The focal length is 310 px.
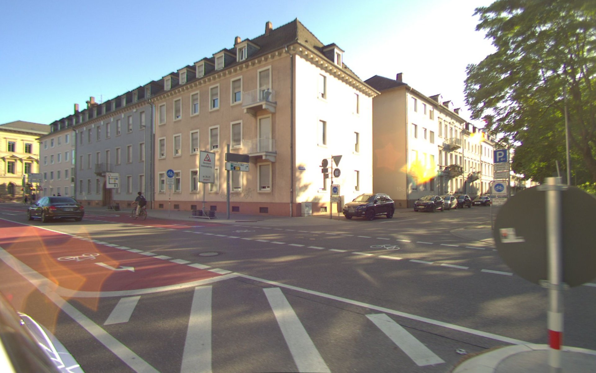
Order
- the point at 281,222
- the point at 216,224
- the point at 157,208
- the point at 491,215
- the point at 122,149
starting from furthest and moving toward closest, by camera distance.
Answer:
the point at 122,149, the point at 157,208, the point at 491,215, the point at 281,222, the point at 216,224

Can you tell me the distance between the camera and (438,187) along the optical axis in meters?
41.1

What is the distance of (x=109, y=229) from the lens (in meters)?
13.5

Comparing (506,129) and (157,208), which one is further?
(157,208)

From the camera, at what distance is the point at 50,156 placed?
2053 inches

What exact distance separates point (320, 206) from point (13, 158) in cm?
8302

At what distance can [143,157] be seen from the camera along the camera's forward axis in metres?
33.7

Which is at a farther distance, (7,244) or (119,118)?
(119,118)

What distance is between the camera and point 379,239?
10189 mm

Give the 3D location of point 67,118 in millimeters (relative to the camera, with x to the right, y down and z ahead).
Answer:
(-36908, -10581, 50634)

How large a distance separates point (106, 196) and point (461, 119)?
51.8 meters

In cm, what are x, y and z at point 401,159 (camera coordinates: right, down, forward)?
(1194, -281, 3416)

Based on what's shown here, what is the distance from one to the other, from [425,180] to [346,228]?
27.3 metres

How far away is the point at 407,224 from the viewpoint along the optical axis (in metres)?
16.7

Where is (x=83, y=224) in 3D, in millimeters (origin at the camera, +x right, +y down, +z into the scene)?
(-10686, 1934, 15755)

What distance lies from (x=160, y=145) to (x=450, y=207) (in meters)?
30.5

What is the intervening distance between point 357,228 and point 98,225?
12.6 metres

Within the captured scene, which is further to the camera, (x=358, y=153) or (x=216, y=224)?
(x=358, y=153)

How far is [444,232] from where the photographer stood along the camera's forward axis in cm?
1299

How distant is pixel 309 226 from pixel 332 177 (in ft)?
30.1

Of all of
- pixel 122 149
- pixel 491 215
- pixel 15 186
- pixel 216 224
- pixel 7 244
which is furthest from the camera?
pixel 15 186

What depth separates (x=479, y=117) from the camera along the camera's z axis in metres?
18.9

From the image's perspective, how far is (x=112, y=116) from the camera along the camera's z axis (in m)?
38.0
